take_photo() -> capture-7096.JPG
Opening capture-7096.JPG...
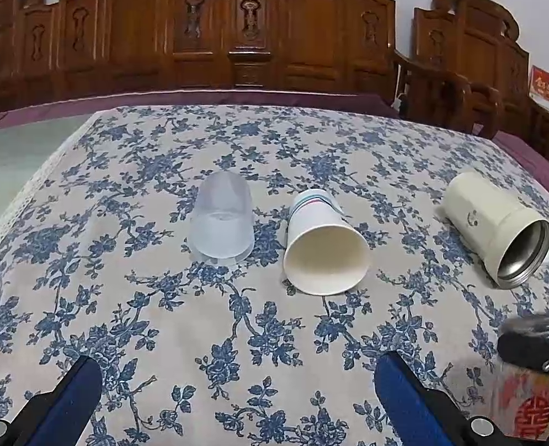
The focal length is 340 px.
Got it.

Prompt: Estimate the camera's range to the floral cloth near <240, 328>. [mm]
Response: 248 millimetres.

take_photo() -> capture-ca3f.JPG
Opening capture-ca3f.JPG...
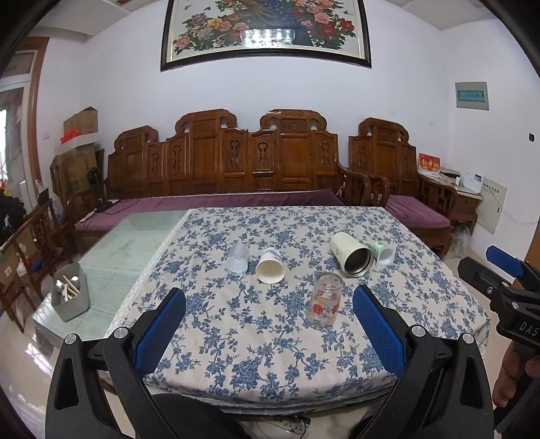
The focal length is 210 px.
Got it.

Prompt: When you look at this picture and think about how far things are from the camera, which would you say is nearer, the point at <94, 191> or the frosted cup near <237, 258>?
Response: The frosted cup near <237, 258>.

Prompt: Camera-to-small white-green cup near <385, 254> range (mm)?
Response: 541 millimetres.

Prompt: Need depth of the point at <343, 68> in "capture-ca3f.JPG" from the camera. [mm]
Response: 1245 millimetres.

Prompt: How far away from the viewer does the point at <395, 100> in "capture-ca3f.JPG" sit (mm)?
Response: 1324 millimetres.

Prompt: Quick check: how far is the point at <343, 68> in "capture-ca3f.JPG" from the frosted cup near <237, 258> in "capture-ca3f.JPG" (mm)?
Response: 1723 millimetres.

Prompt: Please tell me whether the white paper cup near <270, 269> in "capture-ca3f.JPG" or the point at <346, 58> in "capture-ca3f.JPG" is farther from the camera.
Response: The point at <346, 58> in "capture-ca3f.JPG".

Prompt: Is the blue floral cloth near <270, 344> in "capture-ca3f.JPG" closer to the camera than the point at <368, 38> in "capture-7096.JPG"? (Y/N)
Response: Y.

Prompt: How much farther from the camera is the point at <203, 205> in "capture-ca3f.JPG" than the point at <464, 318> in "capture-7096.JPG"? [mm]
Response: 1064 millimetres.

